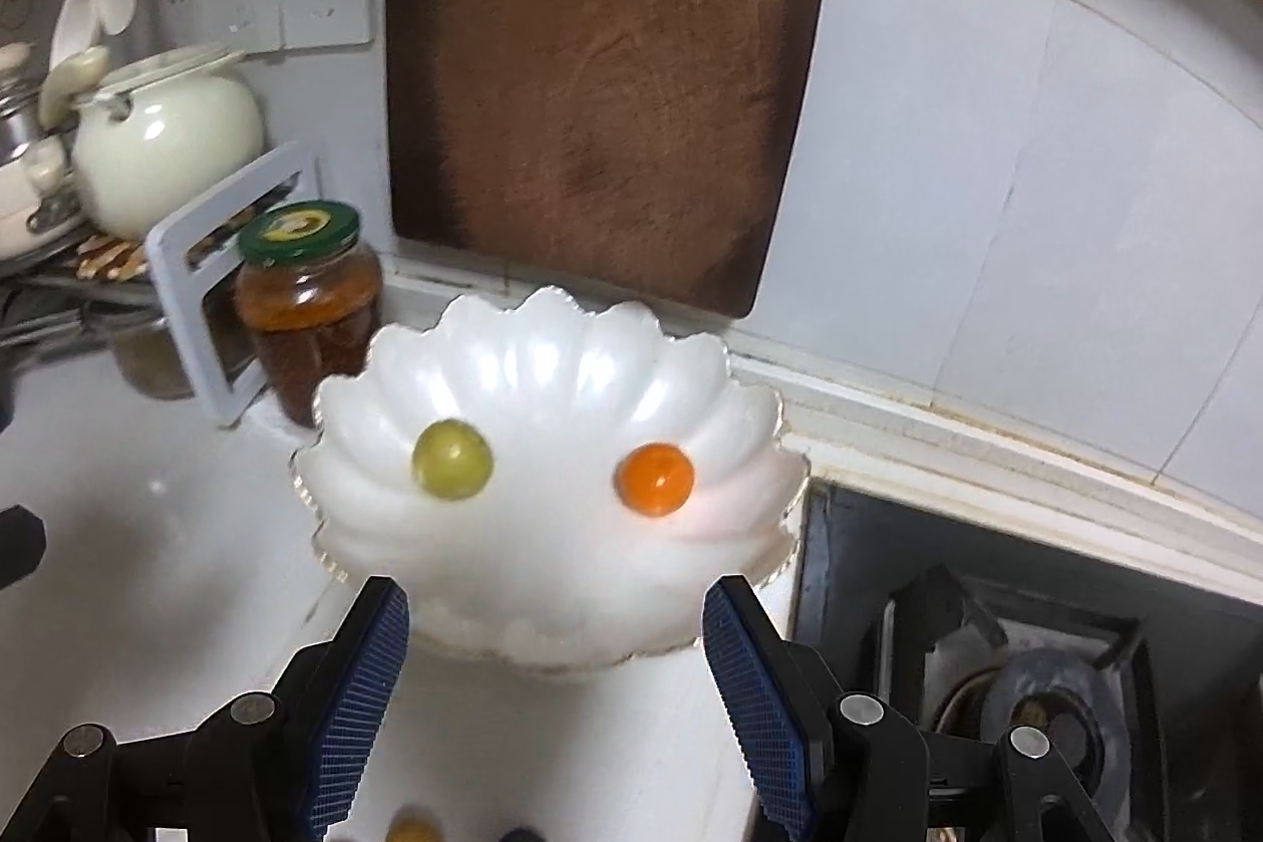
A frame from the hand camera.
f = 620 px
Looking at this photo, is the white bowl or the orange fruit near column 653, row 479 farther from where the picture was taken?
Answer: white bowl
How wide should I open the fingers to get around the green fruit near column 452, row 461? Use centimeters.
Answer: 4.7
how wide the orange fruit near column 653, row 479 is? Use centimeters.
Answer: 4.6
